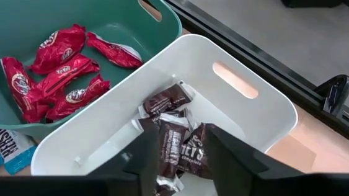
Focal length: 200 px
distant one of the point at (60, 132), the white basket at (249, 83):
the white basket at (249, 83)
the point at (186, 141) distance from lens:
22.4 centimeters
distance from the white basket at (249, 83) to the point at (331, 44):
205.9 centimeters
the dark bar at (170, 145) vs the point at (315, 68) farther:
the point at (315, 68)
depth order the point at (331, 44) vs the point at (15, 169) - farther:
the point at (331, 44)
